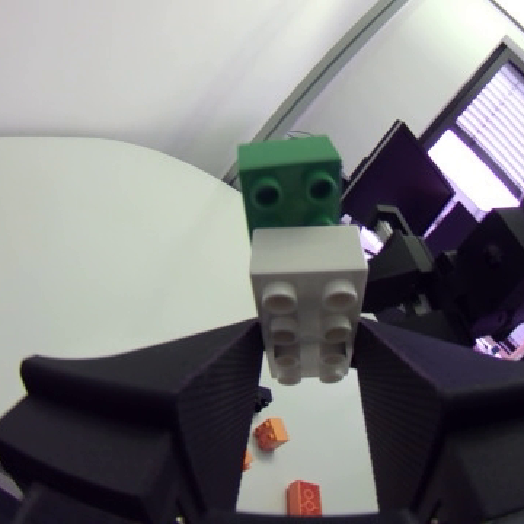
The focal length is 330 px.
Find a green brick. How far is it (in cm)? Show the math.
Location: (288, 182)
Opposite edges: (241, 187), (342, 178)
Span in pixels = sqrt((342 - 241)^2 + (187 - 178)^2) = 101 px
True span: about 2.9 cm
Distance from the camera = focal length * true span / span in pixels = 330 * 2.9 / 101 = 9.5 cm
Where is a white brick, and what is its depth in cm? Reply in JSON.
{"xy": [312, 306], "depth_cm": 9.5}
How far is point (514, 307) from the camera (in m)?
0.172
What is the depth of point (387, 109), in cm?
203.5
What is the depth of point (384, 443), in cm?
6.8
